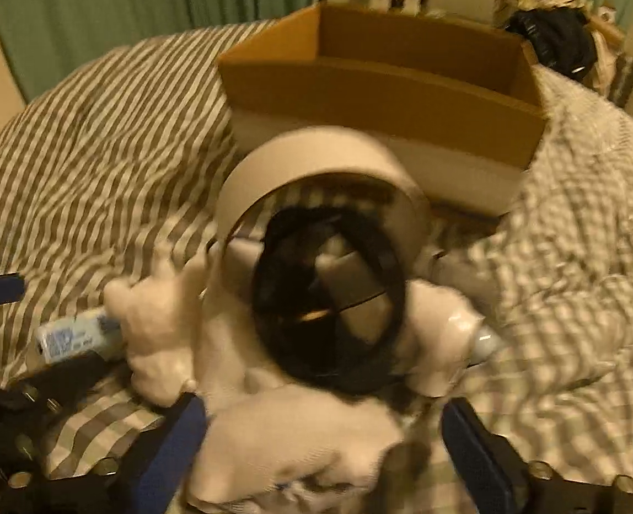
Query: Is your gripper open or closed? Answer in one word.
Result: Open
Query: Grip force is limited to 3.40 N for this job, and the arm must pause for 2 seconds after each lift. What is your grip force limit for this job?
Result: 3.40 N
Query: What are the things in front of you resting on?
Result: A bed with checked bedding
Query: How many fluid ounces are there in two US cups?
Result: There are 16 US fluid ounces in two US cups.
Query: Is the spot at [292, 454] further away from the camera than pixel [588, 383]? Reply YES or NO.
Result: NO
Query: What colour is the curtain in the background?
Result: The curtain is green.
Query: Camera distance of pixel [401, 462]? Measure in cm.
Result: 12.7 centimeters
Query: Check whether the distance from the camera to pixel [125, 112] is below 15 centimeters. Reply YES or NO.
Result: NO
